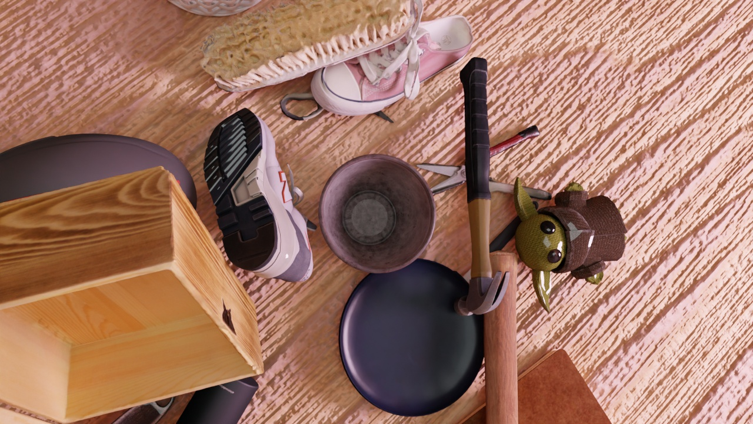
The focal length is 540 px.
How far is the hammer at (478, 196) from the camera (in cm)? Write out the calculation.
Edges: (484, 59), (479, 315)
Actual span across the line of sight ≈ 32.5 cm
Apparent span = √((484 − 479)² + (315 − 59)²) = 256 px
Distance = focal length × actual span / apparent span = 540 × 32.5 / 256 = 68.6 cm
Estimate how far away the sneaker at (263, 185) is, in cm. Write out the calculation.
Edges: (236, 111), (299, 281)
Actual span across the line of sight ≈ 21.8 cm
Apparent span = √((299 − 236)² + (281 − 111)²) = 181 px
Distance = focal length × actual span / apparent span = 540 × 21.8 / 181 = 65.0 cm
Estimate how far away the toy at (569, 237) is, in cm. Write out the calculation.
Edges: (516, 178), (549, 312)
Actual span across the line of sight ≈ 18.3 cm
Apparent span = √((549 − 516)² + (312 − 178)²) = 138 px
Distance = focal length × actual span / apparent span = 540 × 18.3 / 138 = 71.6 cm
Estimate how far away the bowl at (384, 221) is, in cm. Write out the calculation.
Edges: (376, 154), (376, 273)
Actual span across the line of sight ≈ 15.1 cm
Apparent span = 273 − 154 = 119 px
Distance = focal length × actual span / apparent span = 540 × 15.1 / 119 = 68.5 cm
